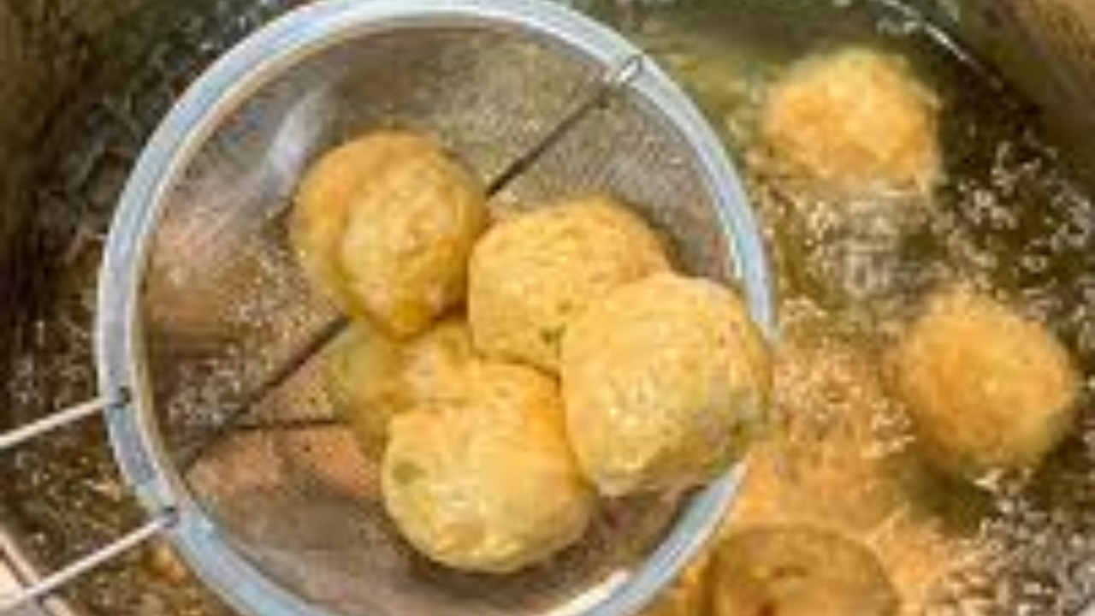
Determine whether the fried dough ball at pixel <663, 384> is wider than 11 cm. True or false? false
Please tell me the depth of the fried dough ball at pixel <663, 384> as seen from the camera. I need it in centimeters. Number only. 69.0
